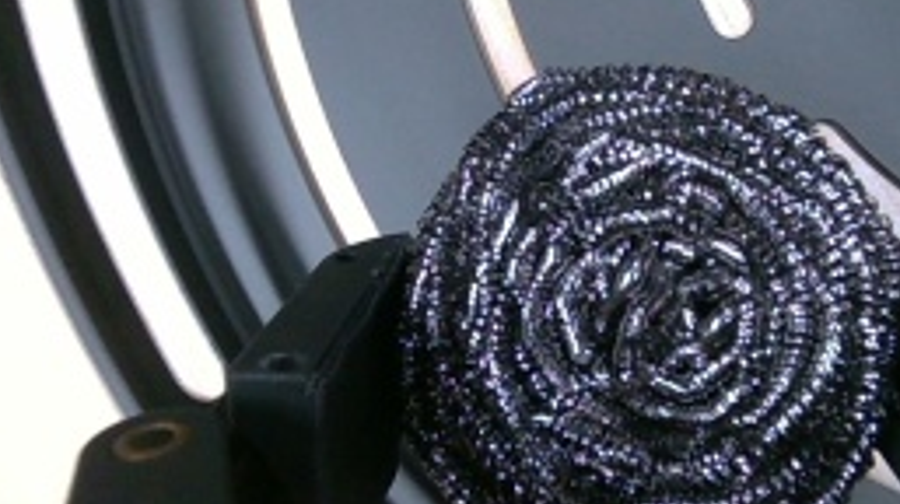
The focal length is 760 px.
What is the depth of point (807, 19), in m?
0.138
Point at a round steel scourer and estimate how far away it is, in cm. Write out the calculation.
Pixel: (660, 264)
Edge pixels: (412, 288), (886, 360)
Size in pixels = √((886 − 412)² + (360 − 288)²) = 479 px
Actual size ≈ 5.2 cm
Depth = focal length × actual size ÷ size in pixels = 760 × 5.2 ÷ 479 = 8.3 cm
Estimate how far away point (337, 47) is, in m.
0.145
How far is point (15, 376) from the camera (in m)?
0.157
